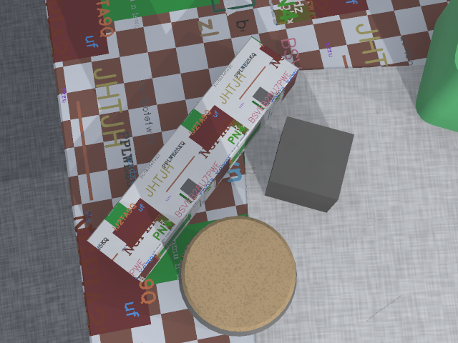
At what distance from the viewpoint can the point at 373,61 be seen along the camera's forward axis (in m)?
0.505

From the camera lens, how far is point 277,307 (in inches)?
12.76

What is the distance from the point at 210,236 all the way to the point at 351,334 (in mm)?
174

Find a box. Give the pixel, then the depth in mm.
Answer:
(195, 159), 444 mm

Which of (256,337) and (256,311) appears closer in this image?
(256,311)

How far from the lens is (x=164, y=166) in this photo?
44.3 cm

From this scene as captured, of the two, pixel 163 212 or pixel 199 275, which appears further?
pixel 163 212

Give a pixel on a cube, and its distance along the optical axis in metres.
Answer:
(309, 164), 0.431 metres

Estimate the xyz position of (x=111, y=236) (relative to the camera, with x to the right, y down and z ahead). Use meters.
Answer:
(-0.081, 0.045, 0.430)

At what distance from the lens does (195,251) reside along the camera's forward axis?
13.02 inches

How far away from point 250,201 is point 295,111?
0.081 m

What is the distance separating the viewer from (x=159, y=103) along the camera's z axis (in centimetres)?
49.4

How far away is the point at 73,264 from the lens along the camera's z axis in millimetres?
1324

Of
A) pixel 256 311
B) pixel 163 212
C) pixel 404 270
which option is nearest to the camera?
pixel 256 311

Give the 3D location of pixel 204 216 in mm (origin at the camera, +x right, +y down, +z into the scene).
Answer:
(-19, 34, 472)

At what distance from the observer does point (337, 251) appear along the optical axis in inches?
18.33

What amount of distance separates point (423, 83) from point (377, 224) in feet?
0.385

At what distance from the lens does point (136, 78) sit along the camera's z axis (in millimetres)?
499

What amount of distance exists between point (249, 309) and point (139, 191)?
148mm
